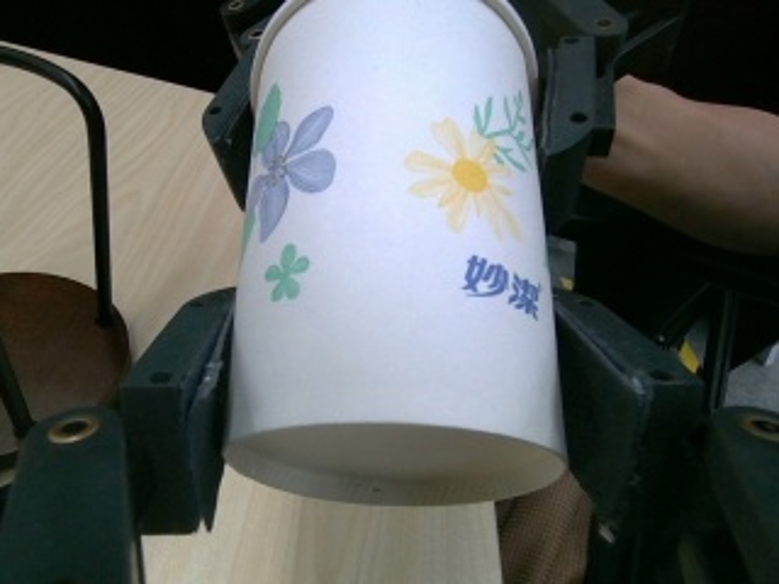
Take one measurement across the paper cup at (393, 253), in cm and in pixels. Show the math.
True size: about 4.7 cm
Edges: (244, 253), (544, 253)
Apparent size = 544 - 244 = 300 px
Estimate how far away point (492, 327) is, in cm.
7.1
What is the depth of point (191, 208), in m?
0.360
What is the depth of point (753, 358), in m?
1.534
